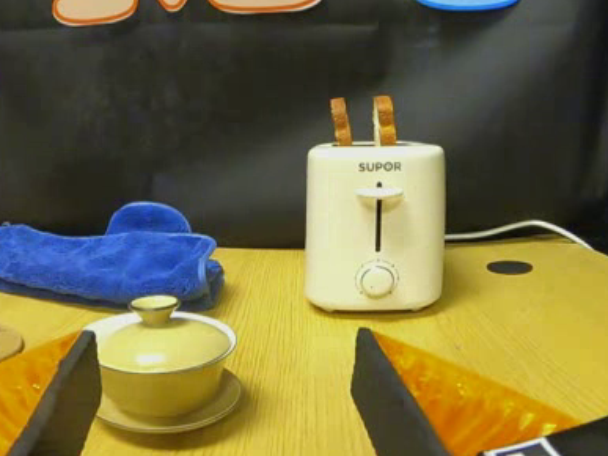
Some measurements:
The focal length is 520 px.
- range to the point at (544,216): 681 mm
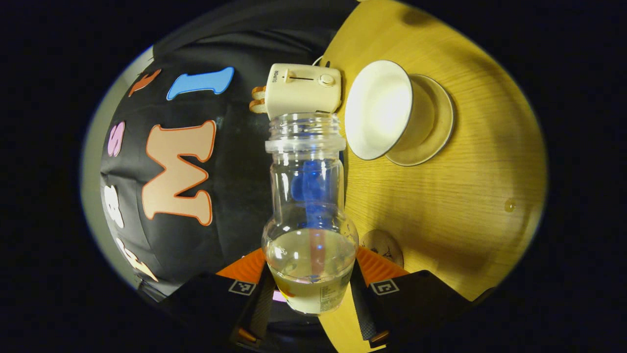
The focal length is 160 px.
- range to the point at (275,225): 81 mm
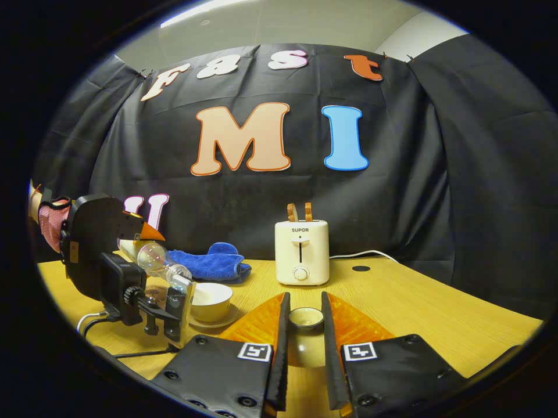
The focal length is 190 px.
- range to the point at (327,332): 74 mm
